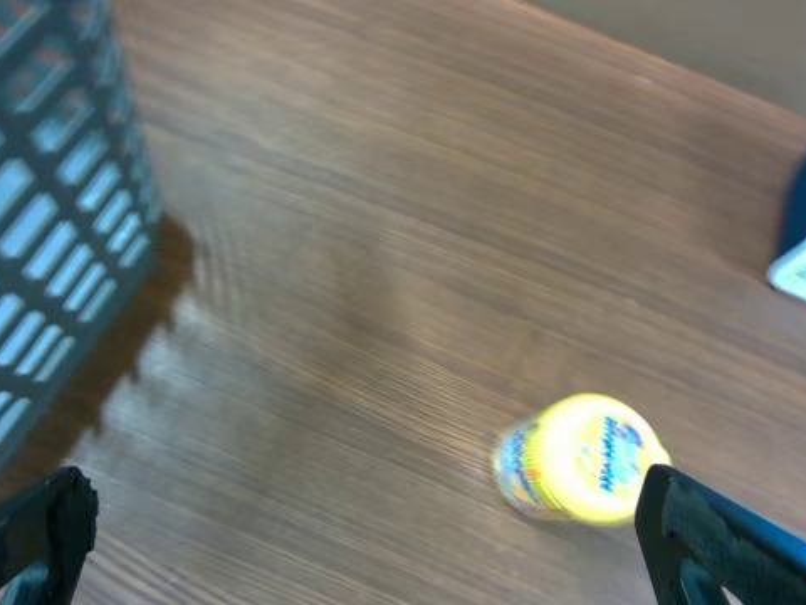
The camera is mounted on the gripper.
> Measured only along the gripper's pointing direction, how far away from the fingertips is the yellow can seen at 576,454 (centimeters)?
11.6 centimeters
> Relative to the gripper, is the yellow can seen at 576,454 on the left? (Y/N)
N
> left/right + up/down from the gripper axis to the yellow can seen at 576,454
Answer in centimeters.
right 9.4 centimeters, then down 9.4 centimeters
